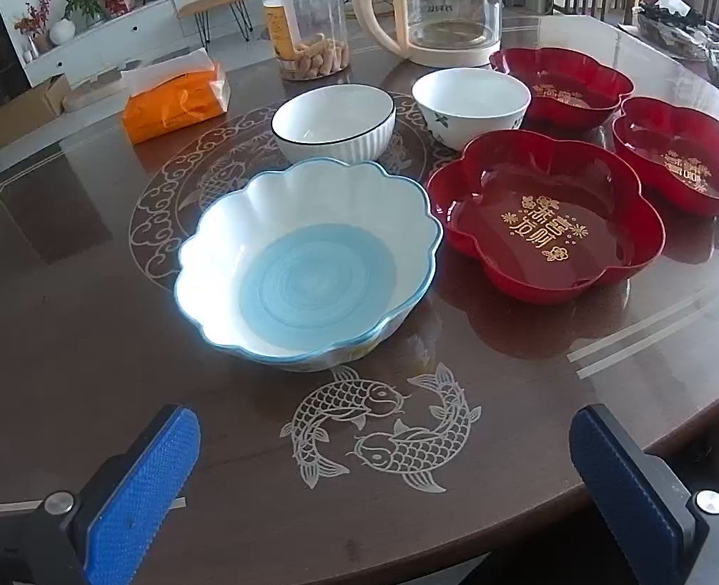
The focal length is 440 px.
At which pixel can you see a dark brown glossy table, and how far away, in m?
(40, 333), 0.334 m

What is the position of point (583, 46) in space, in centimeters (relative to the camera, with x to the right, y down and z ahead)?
(36.5, -40.6, 57.4)

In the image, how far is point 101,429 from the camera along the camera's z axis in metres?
0.267

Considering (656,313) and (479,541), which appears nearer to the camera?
(479,541)

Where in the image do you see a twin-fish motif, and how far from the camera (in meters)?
(379, 441), 0.243 meters

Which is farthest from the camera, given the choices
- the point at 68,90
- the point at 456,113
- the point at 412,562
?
the point at 68,90

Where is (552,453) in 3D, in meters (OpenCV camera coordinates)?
(0.108, 0.092, 0.221)

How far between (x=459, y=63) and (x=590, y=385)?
466 mm

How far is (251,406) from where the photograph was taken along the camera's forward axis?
0.880ft

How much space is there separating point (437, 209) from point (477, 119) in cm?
9.8

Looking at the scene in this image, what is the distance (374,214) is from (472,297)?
0.096 m

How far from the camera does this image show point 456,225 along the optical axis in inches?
12.90

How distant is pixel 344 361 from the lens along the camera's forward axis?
265 millimetres

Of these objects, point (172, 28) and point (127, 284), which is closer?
point (127, 284)

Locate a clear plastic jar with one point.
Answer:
(304, 22)

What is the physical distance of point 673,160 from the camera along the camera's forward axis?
356 mm

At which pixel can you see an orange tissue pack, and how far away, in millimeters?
(176, 101), 503 millimeters

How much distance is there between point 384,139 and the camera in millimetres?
359

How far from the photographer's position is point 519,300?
0.289m

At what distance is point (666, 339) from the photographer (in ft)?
0.817

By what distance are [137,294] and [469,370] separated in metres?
0.276

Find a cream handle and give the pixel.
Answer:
[372,12]
